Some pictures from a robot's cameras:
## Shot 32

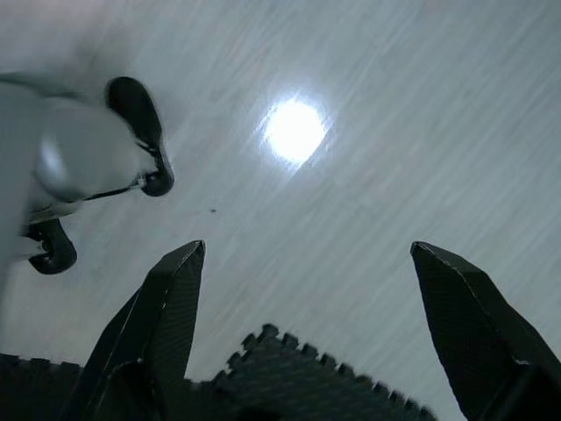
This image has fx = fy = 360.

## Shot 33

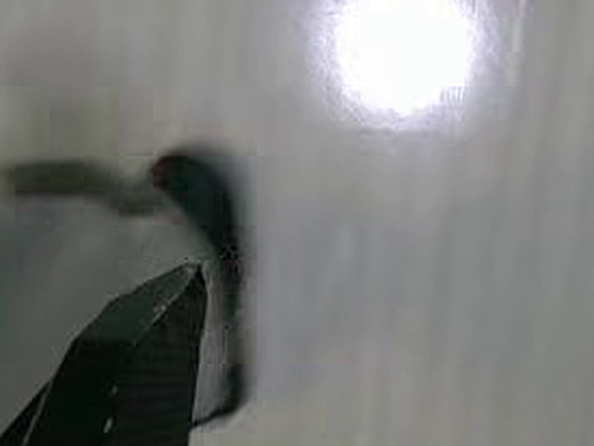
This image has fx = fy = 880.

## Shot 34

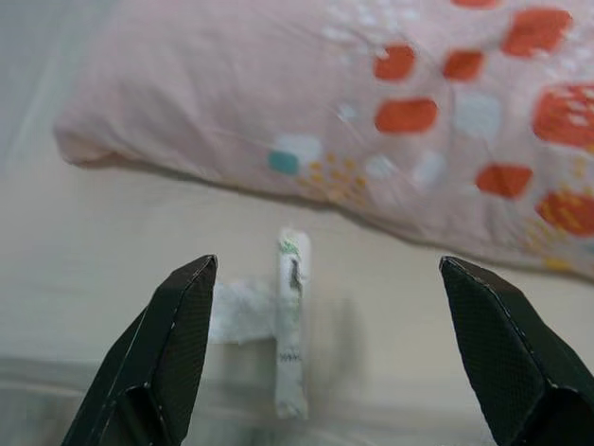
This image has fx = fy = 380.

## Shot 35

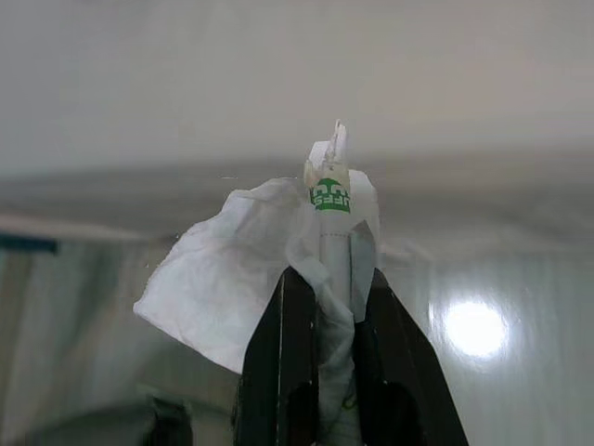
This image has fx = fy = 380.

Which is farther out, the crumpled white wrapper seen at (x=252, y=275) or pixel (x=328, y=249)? The crumpled white wrapper seen at (x=252, y=275).
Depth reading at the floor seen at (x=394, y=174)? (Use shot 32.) About 63.0 cm.
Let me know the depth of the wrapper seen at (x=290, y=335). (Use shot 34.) 29.6 cm, roughly.
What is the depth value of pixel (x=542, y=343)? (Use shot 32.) It's about 6.9 cm away.
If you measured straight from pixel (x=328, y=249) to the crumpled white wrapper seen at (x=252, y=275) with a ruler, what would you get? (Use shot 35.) roughly 3.2 cm
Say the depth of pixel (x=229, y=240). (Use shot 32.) The camera is 63.9 cm from pixel (x=229, y=240).
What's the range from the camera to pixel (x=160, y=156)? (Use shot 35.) Approximately 30.3 cm.
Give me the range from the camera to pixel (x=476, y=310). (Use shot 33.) Roughly 65.8 cm.
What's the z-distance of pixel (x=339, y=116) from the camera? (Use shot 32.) Close to 59.8 cm.
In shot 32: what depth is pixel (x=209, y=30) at Roughly 54.9 cm.
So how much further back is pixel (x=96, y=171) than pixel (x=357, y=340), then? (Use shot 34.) Pixel (x=96, y=171) is 12.9 cm farther back.
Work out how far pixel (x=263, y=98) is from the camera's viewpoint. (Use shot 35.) Maybe 28.1 cm.
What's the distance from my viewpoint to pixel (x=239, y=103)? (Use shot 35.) Around 28.7 cm.
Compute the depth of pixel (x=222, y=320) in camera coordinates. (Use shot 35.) That's 10.7 cm.
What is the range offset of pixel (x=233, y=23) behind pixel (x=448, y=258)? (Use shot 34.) Estimated 16.2 cm.
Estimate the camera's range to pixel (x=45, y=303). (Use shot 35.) About 87.2 cm from the camera.
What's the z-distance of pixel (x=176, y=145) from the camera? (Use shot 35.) Roughly 29.8 cm.
